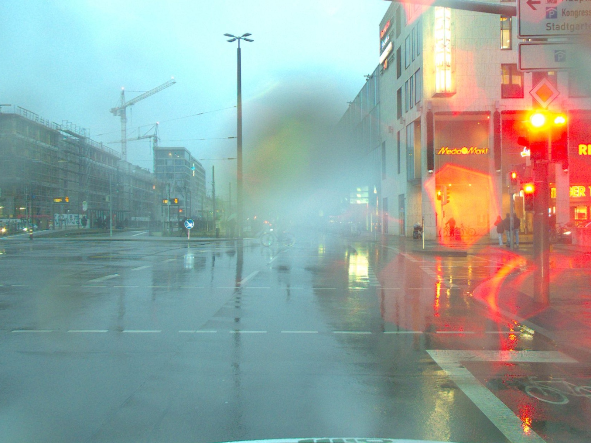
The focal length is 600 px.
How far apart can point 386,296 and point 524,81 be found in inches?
1841

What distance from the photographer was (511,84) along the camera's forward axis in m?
10.8

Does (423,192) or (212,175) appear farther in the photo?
(423,192)

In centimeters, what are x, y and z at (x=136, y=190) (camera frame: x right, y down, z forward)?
(-1017, -191, 3864)

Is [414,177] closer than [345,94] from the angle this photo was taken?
Yes

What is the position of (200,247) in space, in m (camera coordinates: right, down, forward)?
(-6.24, 1.61, 39.56)

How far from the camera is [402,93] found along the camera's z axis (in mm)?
52195

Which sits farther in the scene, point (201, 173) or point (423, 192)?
point (423, 192)

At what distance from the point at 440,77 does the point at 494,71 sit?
38.3 inches

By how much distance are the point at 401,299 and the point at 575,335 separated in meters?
45.5

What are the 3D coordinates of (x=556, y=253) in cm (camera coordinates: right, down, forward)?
(1015, 120, 2291)

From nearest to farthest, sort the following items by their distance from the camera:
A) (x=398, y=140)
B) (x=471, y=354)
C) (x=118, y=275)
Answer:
1. (x=471, y=354)
2. (x=118, y=275)
3. (x=398, y=140)

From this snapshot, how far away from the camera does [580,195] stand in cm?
5051

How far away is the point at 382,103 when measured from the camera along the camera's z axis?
61.5m

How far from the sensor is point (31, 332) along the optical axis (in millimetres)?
7828

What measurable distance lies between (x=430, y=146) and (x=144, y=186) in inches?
828

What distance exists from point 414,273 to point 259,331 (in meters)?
44.0

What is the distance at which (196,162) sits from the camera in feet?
129

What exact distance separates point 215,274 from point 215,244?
1883mm

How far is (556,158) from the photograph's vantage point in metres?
45.1

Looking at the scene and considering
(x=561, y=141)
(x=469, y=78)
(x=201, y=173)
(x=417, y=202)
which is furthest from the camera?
(x=417, y=202)

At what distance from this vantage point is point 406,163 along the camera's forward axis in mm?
50933

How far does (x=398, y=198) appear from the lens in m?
54.2
